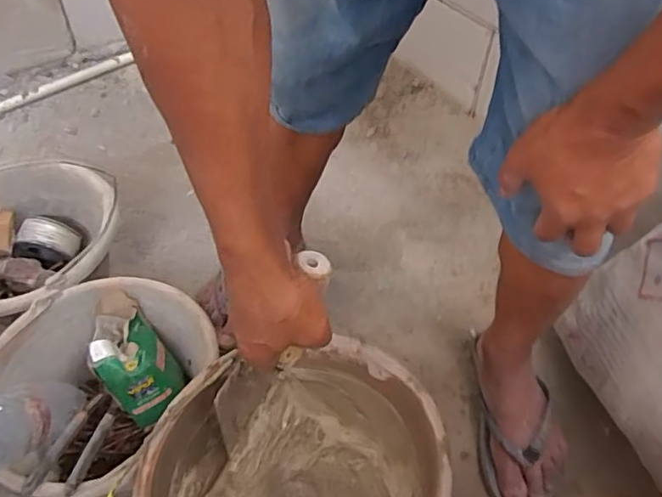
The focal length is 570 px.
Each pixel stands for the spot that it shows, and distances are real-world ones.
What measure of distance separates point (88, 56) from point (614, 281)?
1.21 m

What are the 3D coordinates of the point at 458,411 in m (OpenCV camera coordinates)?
(0.174, 0.219, 0.779)

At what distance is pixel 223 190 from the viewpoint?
353 millimetres

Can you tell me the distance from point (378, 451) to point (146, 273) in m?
0.52

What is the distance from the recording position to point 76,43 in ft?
4.20

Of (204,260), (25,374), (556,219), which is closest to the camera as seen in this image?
(556,219)

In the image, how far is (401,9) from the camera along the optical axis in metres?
0.54

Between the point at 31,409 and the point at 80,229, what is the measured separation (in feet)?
1.29

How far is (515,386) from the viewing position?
0.71 meters

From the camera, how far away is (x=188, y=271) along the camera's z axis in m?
0.94

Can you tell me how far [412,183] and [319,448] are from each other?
610 millimetres

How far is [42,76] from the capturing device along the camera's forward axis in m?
1.25

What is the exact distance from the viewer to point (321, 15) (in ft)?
1.82

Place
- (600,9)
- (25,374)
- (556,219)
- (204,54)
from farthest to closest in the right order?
(25,374)
(556,219)
(600,9)
(204,54)

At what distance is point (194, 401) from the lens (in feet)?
1.96

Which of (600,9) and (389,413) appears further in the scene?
(389,413)

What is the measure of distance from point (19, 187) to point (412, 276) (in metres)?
0.62

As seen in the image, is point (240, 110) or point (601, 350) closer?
point (240, 110)

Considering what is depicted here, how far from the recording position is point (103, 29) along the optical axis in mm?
1277

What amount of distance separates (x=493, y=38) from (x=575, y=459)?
748 mm

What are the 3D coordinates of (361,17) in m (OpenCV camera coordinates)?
(0.029, -0.221, 0.536)

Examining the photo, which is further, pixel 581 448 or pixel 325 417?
pixel 581 448

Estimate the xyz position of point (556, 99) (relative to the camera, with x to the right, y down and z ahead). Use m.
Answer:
(0.178, -0.117, 0.440)
